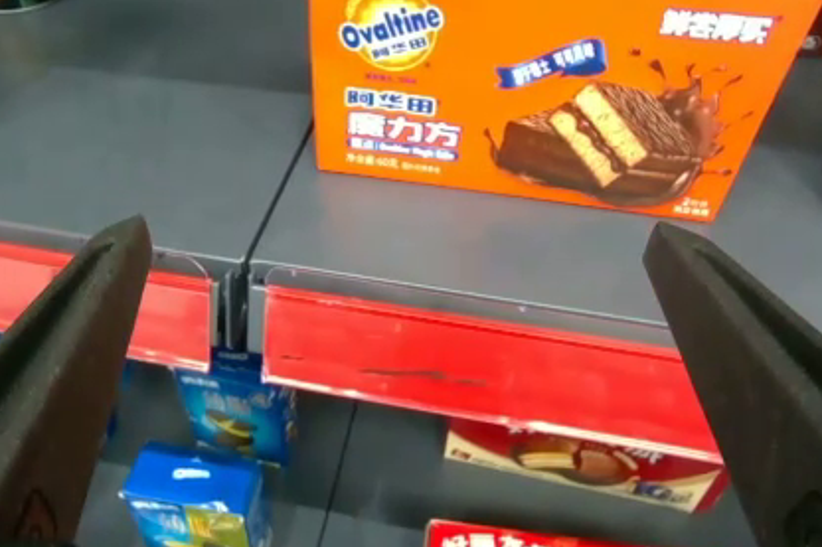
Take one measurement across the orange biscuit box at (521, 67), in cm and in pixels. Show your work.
True size ≈ 17.2 cm
Endpoints: (313, 53), (778, 86)
Apparent size = sqrt((778 - 313)^2 + (86 - 53)^2) = 466 px
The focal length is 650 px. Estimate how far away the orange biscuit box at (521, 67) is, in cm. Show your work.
Distance = focal length * true size / apparent size = 650 * 17.2 / 466 = 24.0 cm
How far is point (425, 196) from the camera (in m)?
0.28
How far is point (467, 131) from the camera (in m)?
0.27
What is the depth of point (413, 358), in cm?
24.5
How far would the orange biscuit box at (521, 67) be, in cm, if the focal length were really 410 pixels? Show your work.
Distance = focal length * true size / apparent size = 410 * 17.2 / 466 = 15.1 cm
